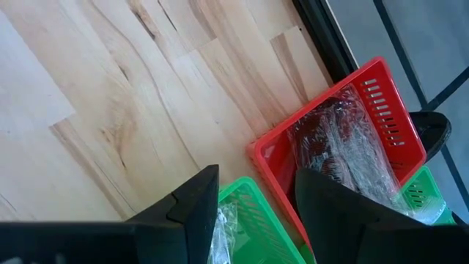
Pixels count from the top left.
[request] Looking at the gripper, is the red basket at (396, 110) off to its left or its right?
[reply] Measured against the claw, the red basket at (396, 110) lies right.
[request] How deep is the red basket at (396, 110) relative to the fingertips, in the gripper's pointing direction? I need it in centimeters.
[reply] To be level with the red basket at (396, 110), the gripper must still advance 12.4 centimeters.
